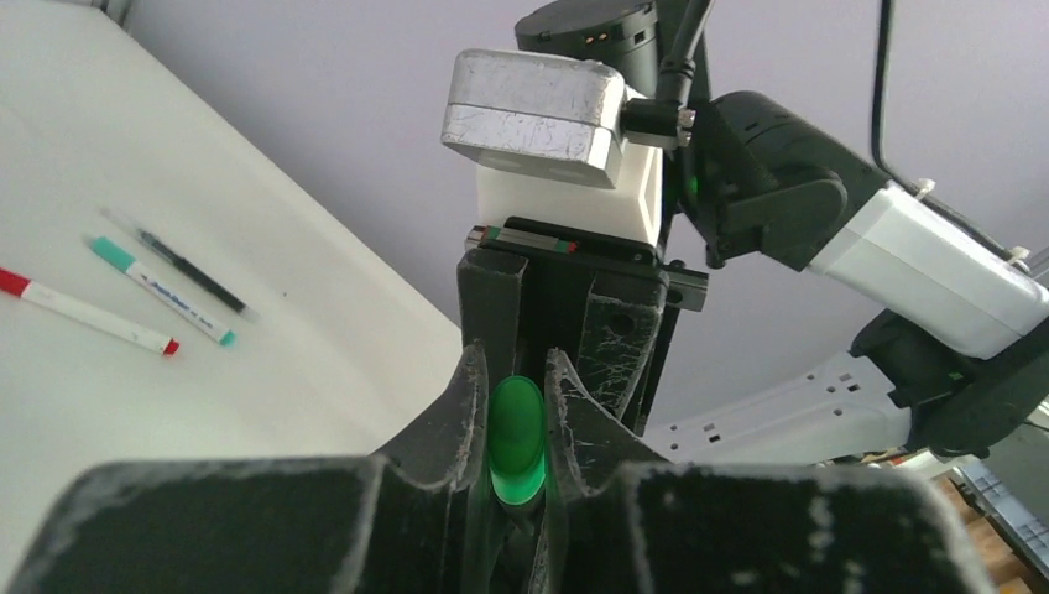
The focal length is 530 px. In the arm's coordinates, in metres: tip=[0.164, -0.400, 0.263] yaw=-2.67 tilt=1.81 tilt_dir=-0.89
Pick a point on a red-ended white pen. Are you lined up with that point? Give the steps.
Red-ended white pen: pixel (16, 285)
Spot straight below the gripper: below the picture
Gap right in the picture ≈ -0.186 m
Gap up in the picture ≈ 0.158 m
Picture right, in the arm's axes = (cos(yaw), sin(yaw)) = (cos(-2.67), sin(-2.67)) = (-0.891, -0.454)
Picture up, in the arm's axes = (-sin(yaw), cos(yaw)) = (0.454, -0.891)
Move = gap right · picture right + gap up · picture up = -0.186 · (-0.891, -0.454) + 0.158 · (0.454, -0.891) = (0.237, -0.056) m
Target = tip + move = (0.164, -0.400) + (0.237, -0.056) = (0.401, -0.456) m
Length of the move = √(0.237² + (-0.056)²) = 0.244 m
Lined up (within 0.02 m)? 0.244 ≥ 0.02, so no
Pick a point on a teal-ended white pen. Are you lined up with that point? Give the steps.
Teal-ended white pen: pixel (110, 253)
Spot straight below the gripper: below the picture
Gap right in the picture ≈ -0.170 m
Gap up in the picture ≈ 0.218 m
Picture right, in the arm's axes = (cos(yaw), sin(yaw)) = (cos(-2.67), sin(-2.67)) = (-0.891, -0.454)
Picture up, in the arm's axes = (-sin(yaw), cos(yaw)) = (0.454, -0.891)
Move = gap right · picture right + gap up · picture up = -0.170 · (-0.891, -0.454) + 0.218 · (0.454, -0.891) = (0.250, -0.117) m
Target = tip + move = (0.164, -0.400) + (0.250, -0.117) = (0.414, -0.517) m
Length of the move = √(0.250² + (-0.117)²) = 0.276 m
Lined up (within 0.02 m)? 0.276 ≥ 0.02, so no
